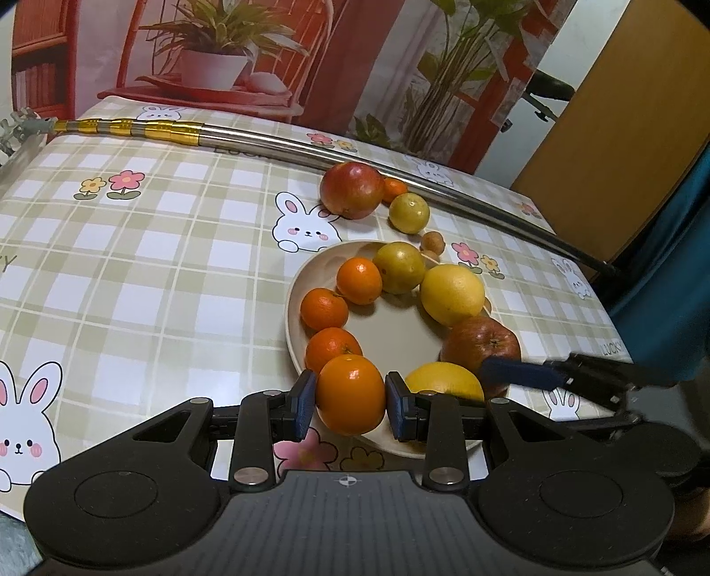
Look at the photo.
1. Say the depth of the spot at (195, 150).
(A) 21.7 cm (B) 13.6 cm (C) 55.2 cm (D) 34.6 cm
D
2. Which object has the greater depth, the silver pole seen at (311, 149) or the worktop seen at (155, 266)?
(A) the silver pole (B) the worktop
A
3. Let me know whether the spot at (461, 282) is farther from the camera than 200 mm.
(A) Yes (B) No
A
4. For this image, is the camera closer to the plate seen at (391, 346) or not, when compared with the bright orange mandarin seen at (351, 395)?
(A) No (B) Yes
A
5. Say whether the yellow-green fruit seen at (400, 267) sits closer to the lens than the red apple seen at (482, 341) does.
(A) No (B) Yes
A
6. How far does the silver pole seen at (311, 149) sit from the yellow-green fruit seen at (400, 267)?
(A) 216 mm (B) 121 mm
A
